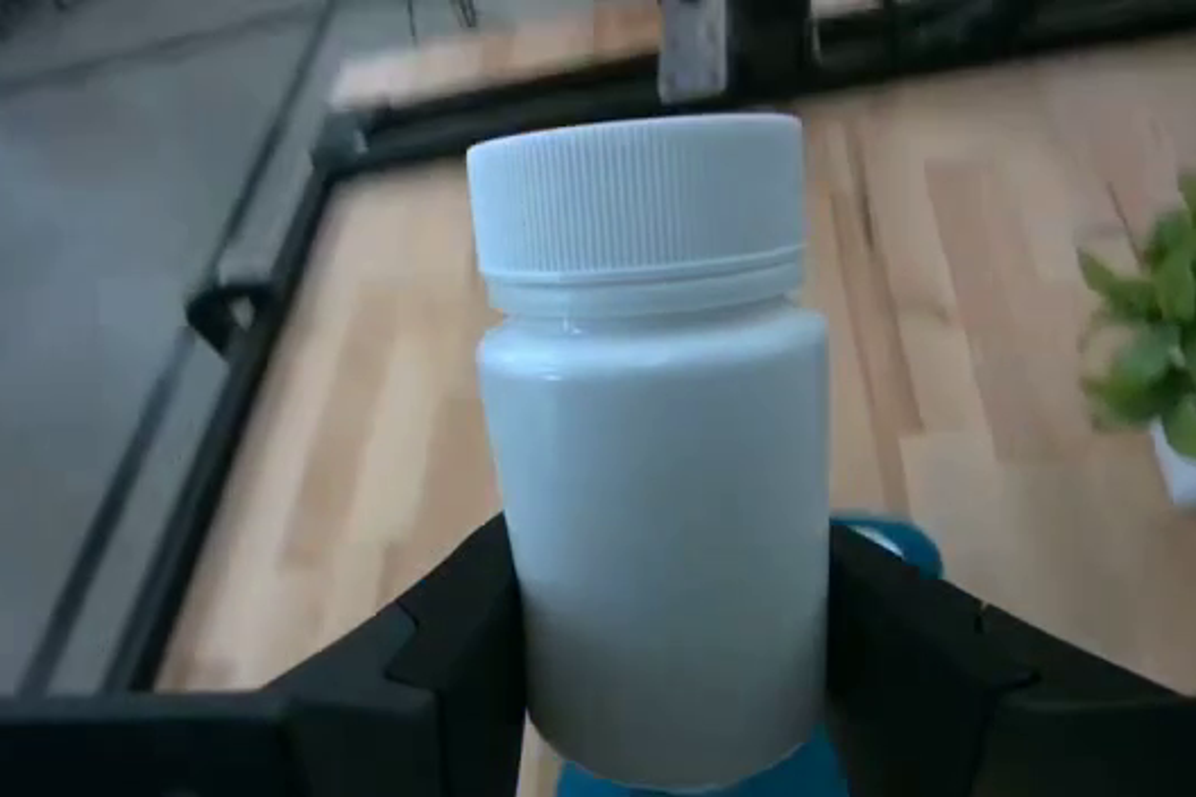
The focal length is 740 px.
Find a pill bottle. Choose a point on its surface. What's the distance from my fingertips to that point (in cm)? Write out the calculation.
Where the fingertips would meet: pixel (667, 547), depth ≈ 11.0 cm
Pill bottle: pixel (651, 431), depth ≈ 6.7 cm
Ahead = object depth - fingertip depth = 6.7 - 11.0 = -4.3 cm
Right of the fingertips ≈ -0.5 cm
Down from the fingertips ≈ -1.8 cm
Distance = sqrt(ahead^2 + right^2 + down^2) = sqrt((-4.3)^2 + (-0.5)^2 + (-1.8)^2) = 4.7 cm
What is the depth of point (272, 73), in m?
2.756
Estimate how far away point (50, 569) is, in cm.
172.7
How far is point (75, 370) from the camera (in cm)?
209.9
